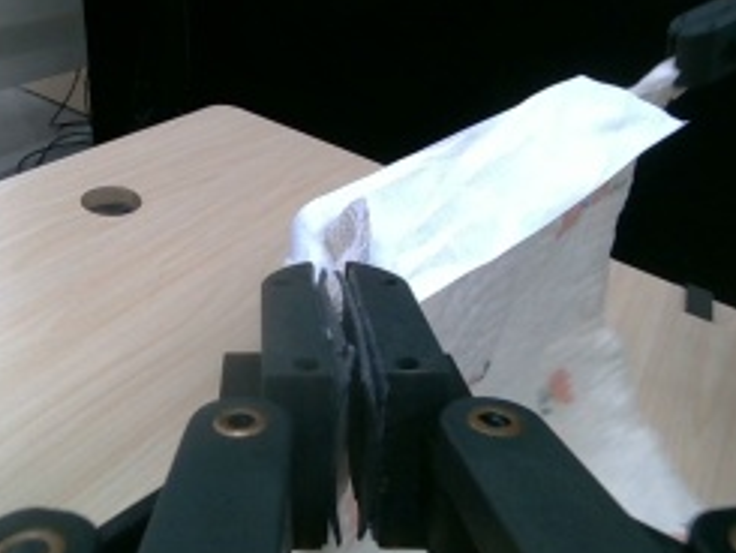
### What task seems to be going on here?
Holding up or folding a cloth

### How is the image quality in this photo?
Slightly blurry, with overexposed bright areas

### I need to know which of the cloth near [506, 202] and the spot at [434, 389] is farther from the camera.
The cloth near [506, 202] is the farther one.

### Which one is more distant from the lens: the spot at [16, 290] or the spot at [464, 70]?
I'd go with the spot at [464, 70].

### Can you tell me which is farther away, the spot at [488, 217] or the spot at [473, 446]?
Probably the spot at [488, 217].

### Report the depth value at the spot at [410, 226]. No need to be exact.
Close to 161 mm.

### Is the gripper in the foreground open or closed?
Closed, or nearly so

